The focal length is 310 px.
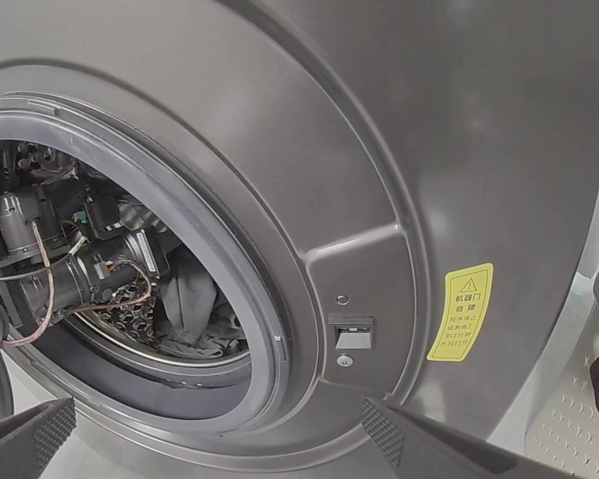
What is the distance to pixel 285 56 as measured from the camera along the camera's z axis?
0.281 feet

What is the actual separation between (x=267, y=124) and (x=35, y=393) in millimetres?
520

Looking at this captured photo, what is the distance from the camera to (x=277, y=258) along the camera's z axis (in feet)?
0.44

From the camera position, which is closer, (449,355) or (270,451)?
(449,355)

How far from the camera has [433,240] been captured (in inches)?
4.40

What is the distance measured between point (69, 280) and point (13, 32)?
0.18 meters

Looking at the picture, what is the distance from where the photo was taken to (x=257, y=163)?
4.33 inches

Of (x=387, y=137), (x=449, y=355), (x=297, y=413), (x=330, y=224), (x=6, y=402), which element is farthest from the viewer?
(x=6, y=402)

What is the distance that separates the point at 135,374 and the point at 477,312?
13.87 inches

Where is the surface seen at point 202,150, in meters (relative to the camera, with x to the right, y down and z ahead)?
(-0.036, -0.035, 0.111)

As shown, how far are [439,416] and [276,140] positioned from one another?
0.18 meters

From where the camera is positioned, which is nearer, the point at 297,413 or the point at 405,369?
the point at 405,369

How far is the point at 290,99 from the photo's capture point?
0.309 feet

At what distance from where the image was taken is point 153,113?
0.338 ft

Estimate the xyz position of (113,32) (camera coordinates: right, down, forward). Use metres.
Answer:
(-0.062, -0.077, 0.083)

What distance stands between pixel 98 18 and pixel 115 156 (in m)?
0.06

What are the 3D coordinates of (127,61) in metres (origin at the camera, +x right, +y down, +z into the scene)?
(-0.059, -0.068, 0.091)

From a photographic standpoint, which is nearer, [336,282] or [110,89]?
[110,89]

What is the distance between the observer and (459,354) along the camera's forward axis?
0.455ft

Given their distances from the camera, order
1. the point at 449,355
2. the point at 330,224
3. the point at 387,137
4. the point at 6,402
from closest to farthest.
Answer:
the point at 387,137
the point at 330,224
the point at 449,355
the point at 6,402

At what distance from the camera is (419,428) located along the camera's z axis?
0.08 m

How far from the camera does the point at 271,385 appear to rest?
0.18m

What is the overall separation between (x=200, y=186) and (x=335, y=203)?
5.3 cm
